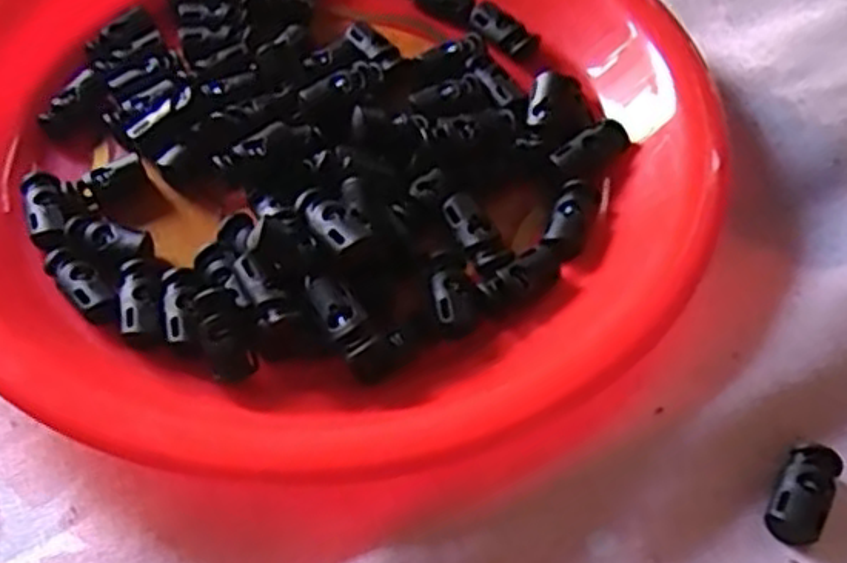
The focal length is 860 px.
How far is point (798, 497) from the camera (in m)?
0.23
